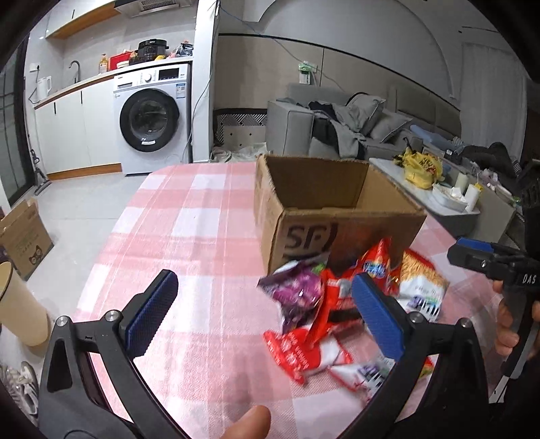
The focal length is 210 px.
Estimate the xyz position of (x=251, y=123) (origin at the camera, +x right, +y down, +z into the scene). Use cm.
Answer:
(-15.9, -107.9, 234.9)

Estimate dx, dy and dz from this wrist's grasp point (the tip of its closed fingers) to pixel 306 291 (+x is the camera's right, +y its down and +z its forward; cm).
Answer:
(4.6, 5.0, 7.9)

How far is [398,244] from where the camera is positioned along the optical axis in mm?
266

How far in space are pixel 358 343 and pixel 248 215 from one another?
336 millimetres

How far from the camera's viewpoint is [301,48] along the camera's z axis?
189.5 cm

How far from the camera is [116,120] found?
1.439 m

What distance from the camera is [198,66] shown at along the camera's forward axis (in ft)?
4.351

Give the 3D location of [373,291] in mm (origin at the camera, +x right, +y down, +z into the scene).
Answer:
(53, 39, 86)

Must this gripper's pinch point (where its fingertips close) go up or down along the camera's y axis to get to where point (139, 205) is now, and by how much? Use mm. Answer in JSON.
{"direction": "up", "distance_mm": 53}

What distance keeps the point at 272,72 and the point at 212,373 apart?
101.94 inches

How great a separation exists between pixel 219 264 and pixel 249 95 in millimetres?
2334

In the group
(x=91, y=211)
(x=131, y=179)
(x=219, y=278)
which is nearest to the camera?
(x=219, y=278)

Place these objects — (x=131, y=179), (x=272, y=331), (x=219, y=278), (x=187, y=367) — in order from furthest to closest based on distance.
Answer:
(x=131, y=179) > (x=219, y=278) > (x=272, y=331) > (x=187, y=367)

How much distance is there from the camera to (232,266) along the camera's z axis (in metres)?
0.326

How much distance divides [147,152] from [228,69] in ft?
4.245

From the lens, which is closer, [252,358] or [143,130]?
[252,358]

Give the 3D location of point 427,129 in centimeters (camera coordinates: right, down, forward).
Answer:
(282.2, -143.7, 255.6)

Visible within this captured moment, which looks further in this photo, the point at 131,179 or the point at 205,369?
the point at 131,179

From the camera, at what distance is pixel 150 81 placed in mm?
1315

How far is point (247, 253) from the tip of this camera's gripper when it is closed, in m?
0.229

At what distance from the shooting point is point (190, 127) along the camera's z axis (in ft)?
5.401

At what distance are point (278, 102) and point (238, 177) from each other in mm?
1777

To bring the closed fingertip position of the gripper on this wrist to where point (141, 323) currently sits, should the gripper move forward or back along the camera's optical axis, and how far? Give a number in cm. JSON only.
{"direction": "back", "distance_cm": 6.4}

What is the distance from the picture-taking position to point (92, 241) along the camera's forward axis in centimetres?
109.3

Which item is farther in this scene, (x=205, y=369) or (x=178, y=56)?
(x=178, y=56)

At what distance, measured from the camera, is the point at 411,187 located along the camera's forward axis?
3.314ft

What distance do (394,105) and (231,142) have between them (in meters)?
2.487
